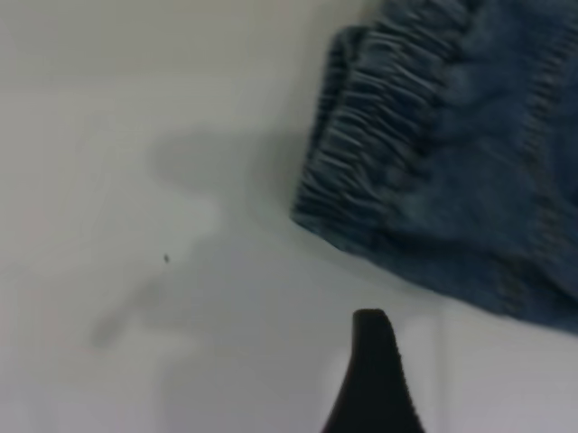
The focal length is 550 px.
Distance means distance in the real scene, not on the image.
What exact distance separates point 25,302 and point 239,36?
0.17 meters

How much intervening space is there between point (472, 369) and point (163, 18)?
0.784ft

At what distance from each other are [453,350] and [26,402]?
20.9cm

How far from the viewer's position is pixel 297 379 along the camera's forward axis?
26.9 centimetres

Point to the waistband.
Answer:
(379, 135)

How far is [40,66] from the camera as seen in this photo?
0.29 m

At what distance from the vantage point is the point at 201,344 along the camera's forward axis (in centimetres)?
27.4

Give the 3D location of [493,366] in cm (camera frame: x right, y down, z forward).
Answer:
(9.8, 7.1, 27.6)

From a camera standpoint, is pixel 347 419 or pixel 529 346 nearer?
pixel 347 419

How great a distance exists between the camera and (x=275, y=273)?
282 millimetres

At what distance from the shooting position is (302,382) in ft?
0.88

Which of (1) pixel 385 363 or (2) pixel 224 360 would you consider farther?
(2) pixel 224 360

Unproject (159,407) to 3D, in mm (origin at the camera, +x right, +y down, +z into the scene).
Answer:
(-66, 90, 271)

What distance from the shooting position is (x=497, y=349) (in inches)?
10.90

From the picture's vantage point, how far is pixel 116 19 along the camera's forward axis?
0.949 feet

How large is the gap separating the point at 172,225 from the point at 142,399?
8.6 cm

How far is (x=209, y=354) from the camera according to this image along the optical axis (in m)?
0.27
